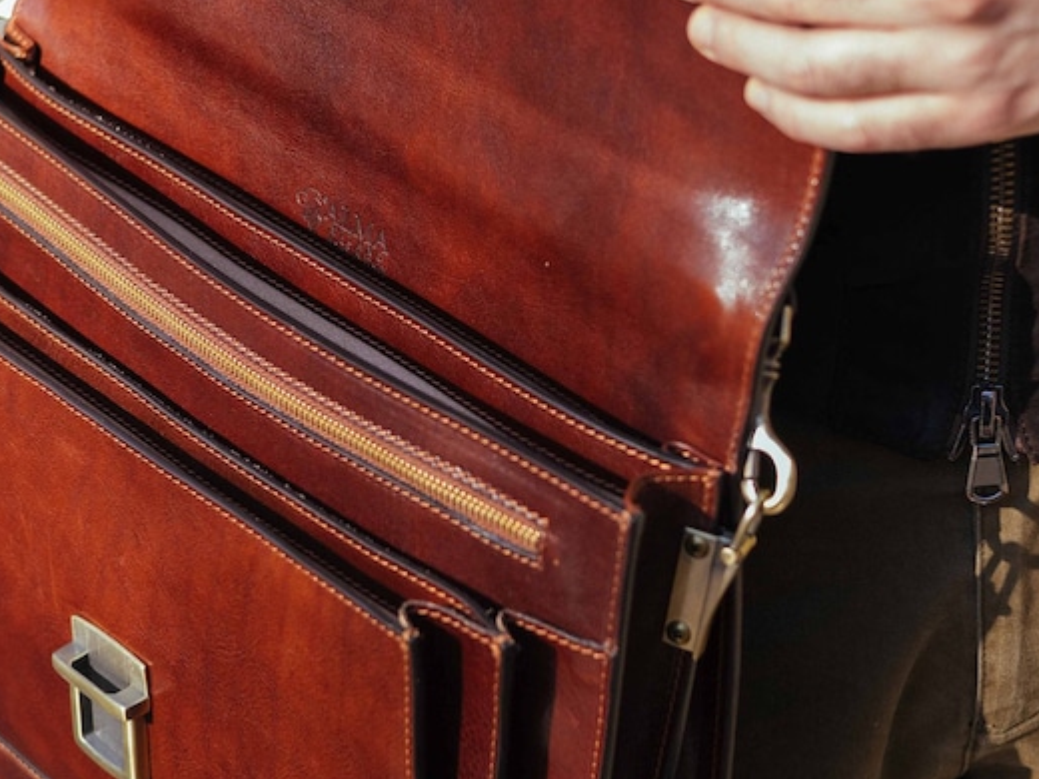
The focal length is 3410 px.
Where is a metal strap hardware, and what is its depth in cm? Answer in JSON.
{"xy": [728, 546], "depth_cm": 96.0}
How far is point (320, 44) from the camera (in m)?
1.063
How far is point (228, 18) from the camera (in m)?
1.091
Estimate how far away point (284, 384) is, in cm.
103.6
